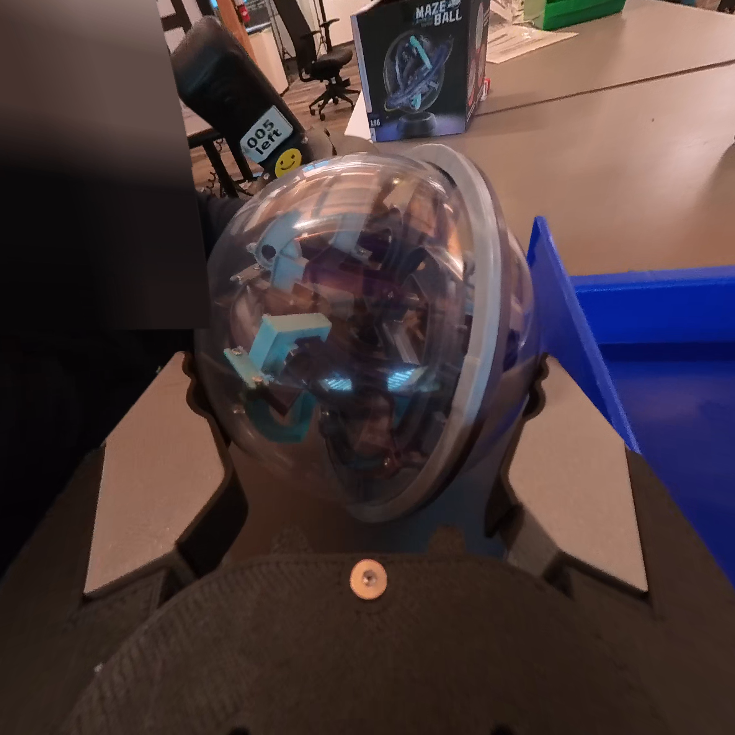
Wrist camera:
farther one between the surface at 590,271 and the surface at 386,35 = surface at 386,35
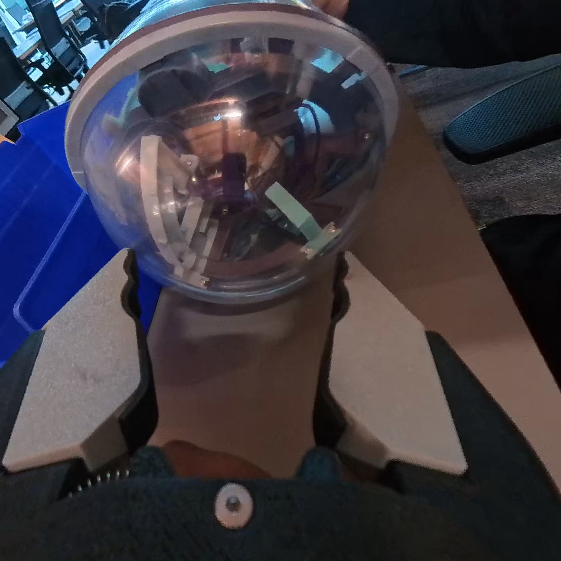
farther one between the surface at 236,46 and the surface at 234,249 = surface at 234,249
